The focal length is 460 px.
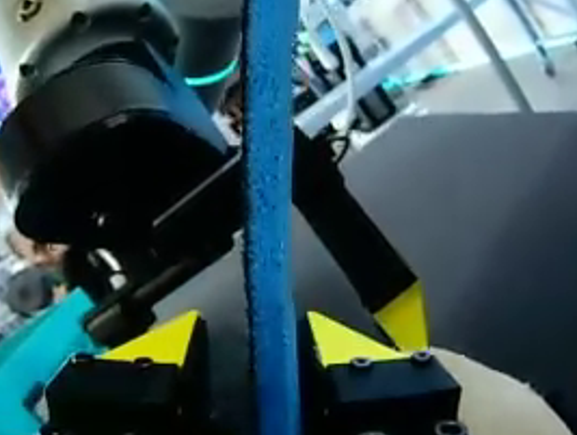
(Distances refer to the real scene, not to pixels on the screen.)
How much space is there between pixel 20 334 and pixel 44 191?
26.92 inches

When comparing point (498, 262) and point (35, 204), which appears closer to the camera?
point (35, 204)

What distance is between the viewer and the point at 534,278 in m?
0.274

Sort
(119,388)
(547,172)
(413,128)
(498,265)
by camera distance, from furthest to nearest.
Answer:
(413,128), (547,172), (498,265), (119,388)

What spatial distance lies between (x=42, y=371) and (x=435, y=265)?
43.9 centimetres

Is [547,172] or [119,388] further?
[547,172]

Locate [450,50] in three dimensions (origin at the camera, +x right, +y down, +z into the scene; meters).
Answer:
(1.489, -1.443, 3.747)

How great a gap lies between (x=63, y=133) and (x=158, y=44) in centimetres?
10.8

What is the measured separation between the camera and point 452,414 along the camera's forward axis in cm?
7.9

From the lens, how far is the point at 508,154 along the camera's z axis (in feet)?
1.470

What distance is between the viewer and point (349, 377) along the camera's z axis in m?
0.086

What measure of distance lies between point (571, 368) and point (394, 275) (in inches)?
5.01

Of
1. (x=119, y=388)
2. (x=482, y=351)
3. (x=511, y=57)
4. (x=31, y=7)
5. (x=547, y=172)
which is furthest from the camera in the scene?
(x=511, y=57)

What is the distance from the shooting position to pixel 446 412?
7.9cm

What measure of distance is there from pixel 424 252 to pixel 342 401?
14.00 inches

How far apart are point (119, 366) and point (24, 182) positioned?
80 millimetres

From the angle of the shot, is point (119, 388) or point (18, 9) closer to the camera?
point (119, 388)

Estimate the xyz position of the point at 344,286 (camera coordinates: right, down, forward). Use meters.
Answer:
(0.058, 0.072, 0.465)

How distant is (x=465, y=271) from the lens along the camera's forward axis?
0.341 m

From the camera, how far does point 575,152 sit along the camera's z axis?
34.9cm

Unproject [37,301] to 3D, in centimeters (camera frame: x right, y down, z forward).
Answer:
(-146.7, 55.6, 241.3)

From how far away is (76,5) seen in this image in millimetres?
177

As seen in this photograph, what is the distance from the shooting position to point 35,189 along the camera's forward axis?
0.441ft
